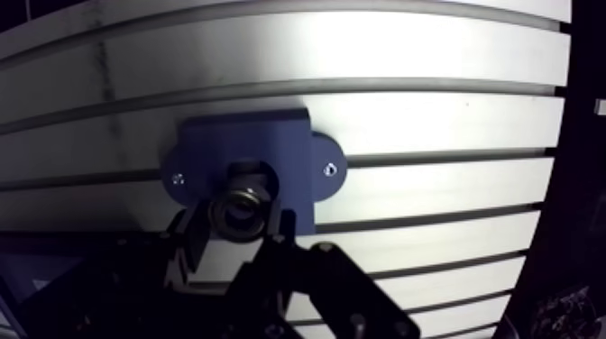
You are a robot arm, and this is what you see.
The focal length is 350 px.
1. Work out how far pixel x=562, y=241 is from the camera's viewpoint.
It's 1.510 meters away.
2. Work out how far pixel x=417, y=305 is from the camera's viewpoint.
It's 0.284 meters away.
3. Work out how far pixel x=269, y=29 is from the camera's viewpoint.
It's 0.184 meters away.
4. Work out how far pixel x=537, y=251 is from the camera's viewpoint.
It's 1.522 meters away.
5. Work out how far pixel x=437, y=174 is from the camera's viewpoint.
It's 0.228 meters away.
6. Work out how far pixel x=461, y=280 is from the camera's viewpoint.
It's 0.274 meters away.
